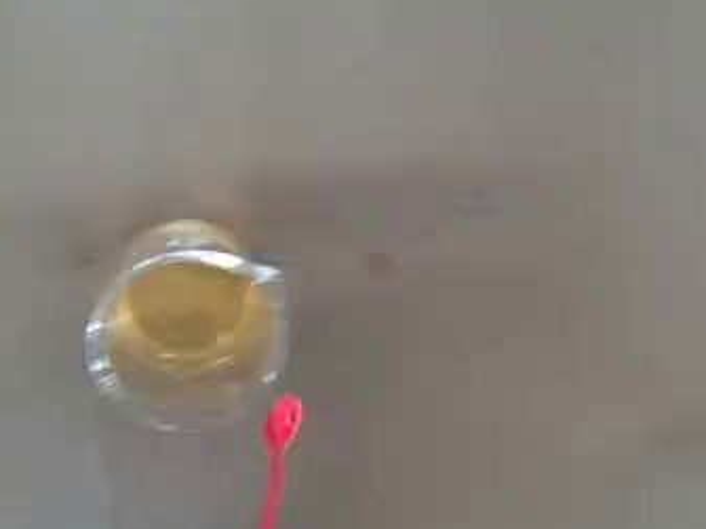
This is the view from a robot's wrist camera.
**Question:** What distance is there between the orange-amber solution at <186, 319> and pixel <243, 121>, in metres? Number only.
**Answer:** 0.101

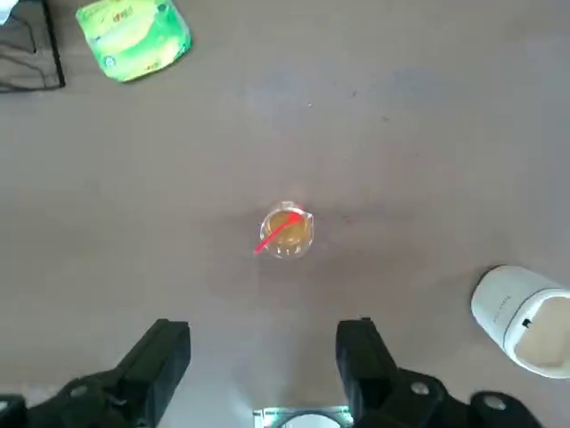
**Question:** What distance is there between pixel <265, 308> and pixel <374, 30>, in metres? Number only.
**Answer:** 0.503

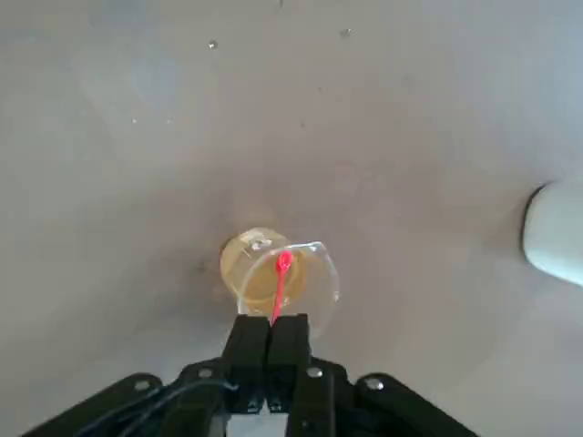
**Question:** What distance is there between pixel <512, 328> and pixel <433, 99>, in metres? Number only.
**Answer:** 0.344

